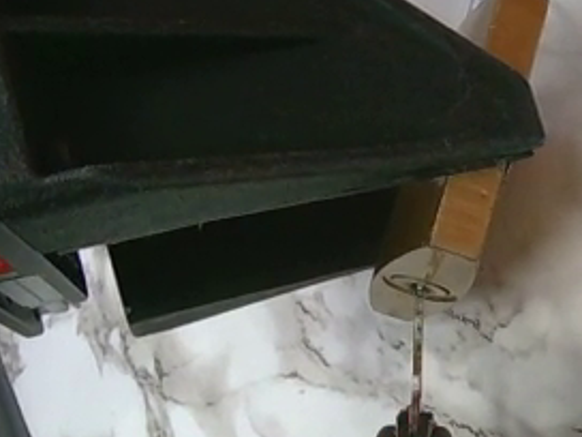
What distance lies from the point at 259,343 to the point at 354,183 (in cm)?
15.4

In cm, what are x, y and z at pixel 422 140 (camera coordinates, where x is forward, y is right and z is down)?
(13.2, 2.0, -1.2)

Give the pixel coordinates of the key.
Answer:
[418,363]

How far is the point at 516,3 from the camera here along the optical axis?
147 millimetres

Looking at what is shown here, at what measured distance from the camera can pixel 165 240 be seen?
0.20 metres

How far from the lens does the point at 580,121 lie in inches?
7.08

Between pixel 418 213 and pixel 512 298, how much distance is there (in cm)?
5.1

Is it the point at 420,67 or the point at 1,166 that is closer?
the point at 1,166

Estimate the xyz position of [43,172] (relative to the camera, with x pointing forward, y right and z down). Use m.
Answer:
(0.111, -0.029, -0.005)

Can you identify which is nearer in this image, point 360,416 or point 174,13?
point 174,13

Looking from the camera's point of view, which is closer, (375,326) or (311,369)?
(375,326)

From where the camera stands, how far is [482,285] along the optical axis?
0.636ft

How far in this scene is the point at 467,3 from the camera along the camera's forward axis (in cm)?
22.5

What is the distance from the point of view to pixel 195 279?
199 millimetres

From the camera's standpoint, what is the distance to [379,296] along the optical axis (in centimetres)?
17.8

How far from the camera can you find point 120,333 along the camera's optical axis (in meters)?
0.38

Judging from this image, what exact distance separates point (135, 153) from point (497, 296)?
97 millimetres

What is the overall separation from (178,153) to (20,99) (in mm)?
22
